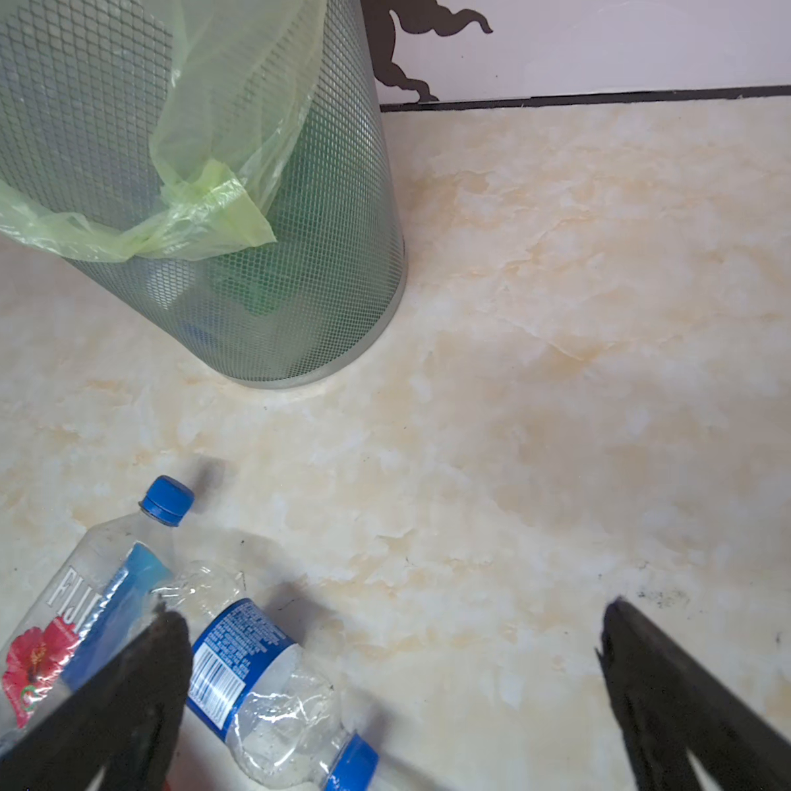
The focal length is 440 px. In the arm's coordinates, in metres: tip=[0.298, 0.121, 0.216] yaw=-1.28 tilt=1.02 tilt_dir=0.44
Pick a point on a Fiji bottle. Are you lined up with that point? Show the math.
Fiji bottle: pixel (74, 616)
Where the gripper would land, going straight down: (468, 643)
Offset right in the image: about -0.236 m
Offset up in the image: about 0.016 m
Image right, in the arm's axes = (cos(yaw), sin(yaw)) = (cos(-1.28), sin(-1.28)) = (0.287, -0.958)
Image up, in the arm's axes = (-sin(yaw), cos(yaw)) = (0.958, 0.287)
Move = offset right * image right + offset up * image up = -0.236 * (0.287, -0.958) + 0.016 * (0.958, 0.287) = (-0.052, 0.231) m
New position = tip + move = (0.298, 0.121) + (-0.052, 0.231) = (0.246, 0.352) m
Length of the move = sqrt((-0.052)^2 + 0.231^2) = 0.237 m
Lined up (within 0.02 m)? 0.237 >= 0.02, so no
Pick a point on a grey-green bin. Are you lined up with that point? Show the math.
Grey-green bin: pixel (314, 274)
Where the gripper would land, going straight down: (468, 643)
Offset right in the image: about -0.069 m
Offset up in the image: about 0.188 m
Image right, in the arm's axes = (cos(yaw), sin(yaw)) = (cos(-1.28), sin(-1.28)) = (0.287, -0.958)
Image up, in the arm's axes = (-sin(yaw), cos(yaw)) = (0.958, 0.287)
Move = offset right * image right + offset up * image up = -0.069 * (0.287, -0.958) + 0.188 * (0.958, 0.287) = (0.160, 0.120) m
New position = tip + move = (0.298, 0.121) + (0.160, 0.120) = (0.458, 0.241) m
Length of the move = sqrt(0.160^2 + 0.120^2) = 0.200 m
Lined up (within 0.02 m)? 0.200 >= 0.02, so no
